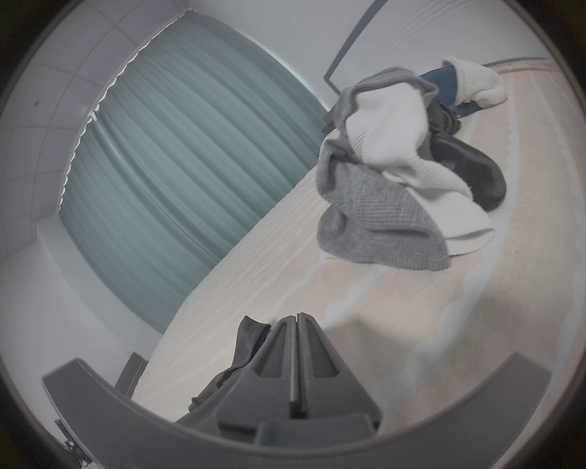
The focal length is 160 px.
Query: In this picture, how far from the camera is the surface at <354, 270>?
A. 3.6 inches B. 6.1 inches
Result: B
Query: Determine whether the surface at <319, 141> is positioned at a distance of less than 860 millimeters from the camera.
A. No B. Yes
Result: A
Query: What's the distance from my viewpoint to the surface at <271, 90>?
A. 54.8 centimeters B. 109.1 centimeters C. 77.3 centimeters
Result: B
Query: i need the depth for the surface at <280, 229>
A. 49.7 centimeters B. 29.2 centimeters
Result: A
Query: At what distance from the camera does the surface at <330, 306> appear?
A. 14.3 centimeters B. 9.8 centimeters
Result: A
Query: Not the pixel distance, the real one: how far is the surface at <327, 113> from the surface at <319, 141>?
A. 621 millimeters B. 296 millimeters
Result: B
